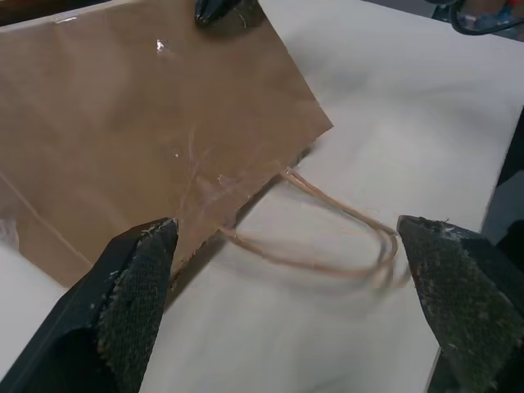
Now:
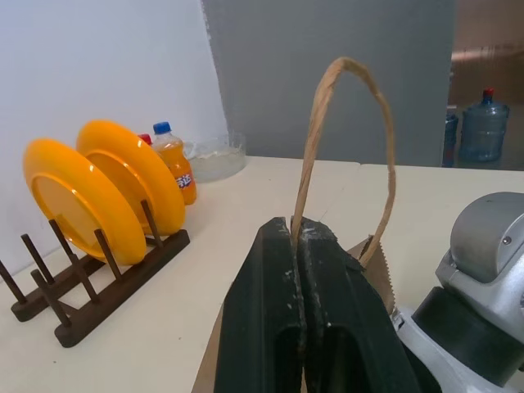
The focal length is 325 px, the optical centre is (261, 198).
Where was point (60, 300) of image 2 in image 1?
out of view
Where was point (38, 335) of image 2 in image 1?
out of view
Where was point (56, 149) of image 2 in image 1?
out of view
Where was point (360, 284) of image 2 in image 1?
on the gripper
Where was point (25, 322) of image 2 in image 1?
out of view
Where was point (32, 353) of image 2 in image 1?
out of view
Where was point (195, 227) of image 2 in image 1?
out of view
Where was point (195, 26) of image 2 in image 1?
out of view
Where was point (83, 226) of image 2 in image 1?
out of view
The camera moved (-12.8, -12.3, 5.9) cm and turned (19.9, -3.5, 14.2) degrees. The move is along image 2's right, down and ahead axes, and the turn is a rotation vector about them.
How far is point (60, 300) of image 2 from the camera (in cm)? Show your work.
In image 1: out of view, so can't triangulate
Estimated depth ≈ 40.9 cm
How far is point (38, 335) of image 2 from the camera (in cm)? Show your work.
In image 1: out of view, so can't triangulate
Estimated depth ≈ 36.7 cm
